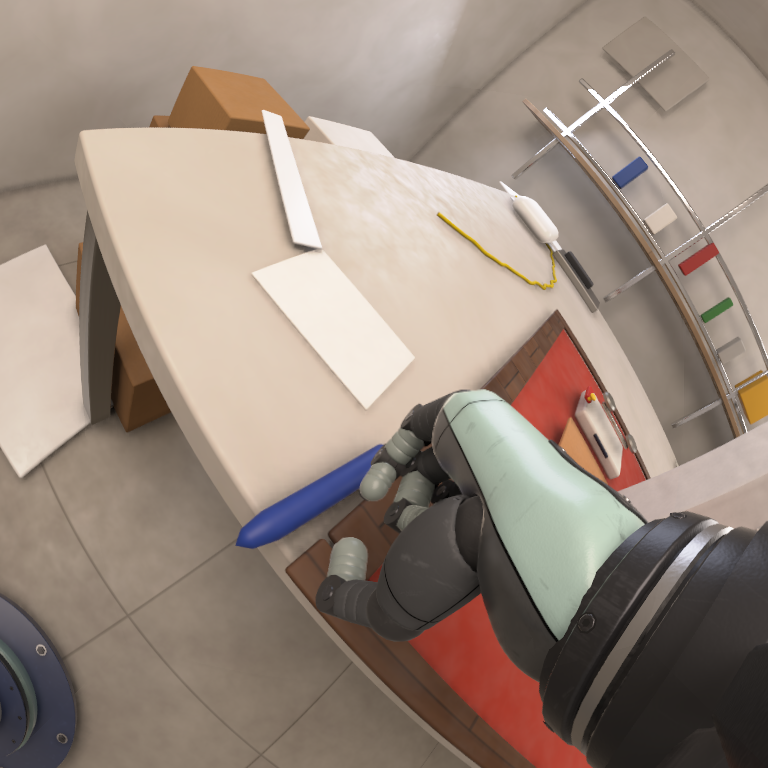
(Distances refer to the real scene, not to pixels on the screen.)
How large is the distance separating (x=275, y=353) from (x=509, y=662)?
39.6cm

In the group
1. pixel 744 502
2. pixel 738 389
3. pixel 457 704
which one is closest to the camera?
pixel 457 704

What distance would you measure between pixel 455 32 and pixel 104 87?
1674mm

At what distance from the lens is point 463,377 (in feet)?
1.690

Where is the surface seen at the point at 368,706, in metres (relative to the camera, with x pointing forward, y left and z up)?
(0.855, 0.046, -0.963)

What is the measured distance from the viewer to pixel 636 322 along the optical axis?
6.666ft

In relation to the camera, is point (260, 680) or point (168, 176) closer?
point (168, 176)

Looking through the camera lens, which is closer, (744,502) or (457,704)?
(457,704)

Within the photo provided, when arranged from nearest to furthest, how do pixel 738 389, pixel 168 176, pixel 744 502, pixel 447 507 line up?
pixel 447 507, pixel 168 176, pixel 744 502, pixel 738 389

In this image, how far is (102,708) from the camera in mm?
464

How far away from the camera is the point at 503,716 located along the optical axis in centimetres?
27.2

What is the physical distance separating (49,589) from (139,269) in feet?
2.698

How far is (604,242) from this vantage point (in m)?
1.983

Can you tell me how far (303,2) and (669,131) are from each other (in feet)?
6.799

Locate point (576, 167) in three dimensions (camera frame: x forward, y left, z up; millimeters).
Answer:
(1897, -1194, 1343)

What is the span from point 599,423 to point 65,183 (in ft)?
6.118

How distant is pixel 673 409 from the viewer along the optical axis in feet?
6.685

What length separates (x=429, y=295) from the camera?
56.2 centimetres

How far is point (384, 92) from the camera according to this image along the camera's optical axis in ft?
5.390

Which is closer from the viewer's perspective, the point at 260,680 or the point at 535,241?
the point at 260,680

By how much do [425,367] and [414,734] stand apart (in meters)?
1.229

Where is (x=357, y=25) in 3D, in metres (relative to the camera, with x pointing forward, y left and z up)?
(1.110, 0.112, 1.518)

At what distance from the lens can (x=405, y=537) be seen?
0.333 feet
